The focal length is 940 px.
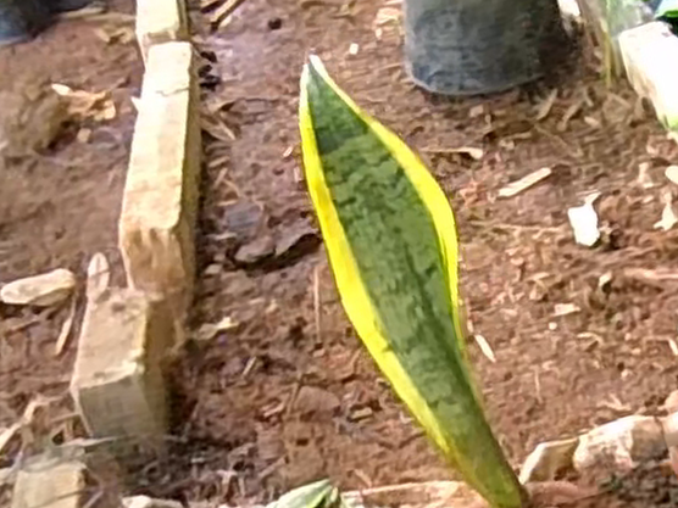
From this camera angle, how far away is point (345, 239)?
0.451 metres

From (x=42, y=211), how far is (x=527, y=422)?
0.928 m

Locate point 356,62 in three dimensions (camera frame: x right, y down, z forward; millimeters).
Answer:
(35, -372, 1813)

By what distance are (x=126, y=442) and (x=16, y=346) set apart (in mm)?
379

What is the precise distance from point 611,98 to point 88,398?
3.239ft

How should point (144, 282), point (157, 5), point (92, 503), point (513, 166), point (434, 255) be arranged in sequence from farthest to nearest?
point (157, 5)
point (513, 166)
point (144, 282)
point (92, 503)
point (434, 255)

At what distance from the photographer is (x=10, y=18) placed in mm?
2292

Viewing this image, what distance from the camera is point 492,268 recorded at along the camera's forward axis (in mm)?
1328

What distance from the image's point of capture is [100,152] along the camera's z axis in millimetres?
1788

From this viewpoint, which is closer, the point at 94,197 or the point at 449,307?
the point at 449,307

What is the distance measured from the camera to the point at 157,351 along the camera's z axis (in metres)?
1.170

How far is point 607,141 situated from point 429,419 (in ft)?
3.773

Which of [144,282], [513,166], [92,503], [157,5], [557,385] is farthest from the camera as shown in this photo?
[157,5]

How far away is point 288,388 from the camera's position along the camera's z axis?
1.236 m

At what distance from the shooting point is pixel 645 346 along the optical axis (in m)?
1.158

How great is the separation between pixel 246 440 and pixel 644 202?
2.167 ft

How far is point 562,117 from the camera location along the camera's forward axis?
1613mm

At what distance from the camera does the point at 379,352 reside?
0.463m

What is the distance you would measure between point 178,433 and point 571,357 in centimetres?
48.3

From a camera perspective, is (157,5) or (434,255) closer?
(434,255)

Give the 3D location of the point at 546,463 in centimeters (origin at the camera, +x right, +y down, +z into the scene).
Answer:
(23.0, 23.1, 104.2)

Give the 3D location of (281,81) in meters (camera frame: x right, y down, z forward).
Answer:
(-0.112, -0.344, 1.871)
